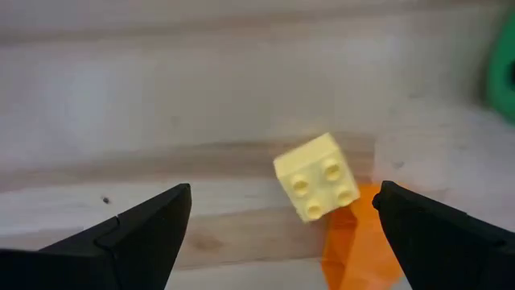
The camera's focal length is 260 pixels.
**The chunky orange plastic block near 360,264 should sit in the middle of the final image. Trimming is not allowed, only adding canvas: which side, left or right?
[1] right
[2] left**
1

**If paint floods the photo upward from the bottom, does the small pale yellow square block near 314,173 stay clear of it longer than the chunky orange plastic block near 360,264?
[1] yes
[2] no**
1

